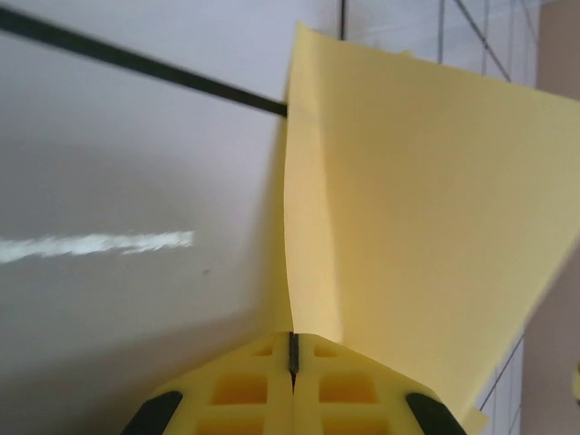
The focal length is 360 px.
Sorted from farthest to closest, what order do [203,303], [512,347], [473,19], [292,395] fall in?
[512,347]
[473,19]
[203,303]
[292,395]

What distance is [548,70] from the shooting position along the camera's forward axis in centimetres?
55.1

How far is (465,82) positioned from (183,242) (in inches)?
3.56

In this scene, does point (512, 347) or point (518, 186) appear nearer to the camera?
point (518, 186)

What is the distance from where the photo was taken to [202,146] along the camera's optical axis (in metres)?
0.08

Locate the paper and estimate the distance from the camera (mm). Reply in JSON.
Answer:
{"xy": [410, 219], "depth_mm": 111}

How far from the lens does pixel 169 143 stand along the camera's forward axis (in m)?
0.07

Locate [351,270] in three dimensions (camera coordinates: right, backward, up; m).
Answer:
(0.020, -0.116, -0.017)

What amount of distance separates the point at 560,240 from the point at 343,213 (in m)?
0.06

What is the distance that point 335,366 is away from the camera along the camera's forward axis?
7.2 cm

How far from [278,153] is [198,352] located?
55mm

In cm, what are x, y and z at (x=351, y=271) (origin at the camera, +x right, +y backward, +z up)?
(2.0, -11.6, -1.7)

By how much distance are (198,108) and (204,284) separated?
0.04m

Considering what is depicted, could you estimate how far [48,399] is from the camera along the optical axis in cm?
6.0

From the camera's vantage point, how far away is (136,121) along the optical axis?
2.75 inches

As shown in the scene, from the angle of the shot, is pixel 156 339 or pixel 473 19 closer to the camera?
pixel 156 339

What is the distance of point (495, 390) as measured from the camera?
1.187 feet

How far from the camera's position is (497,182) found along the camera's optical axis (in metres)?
0.10
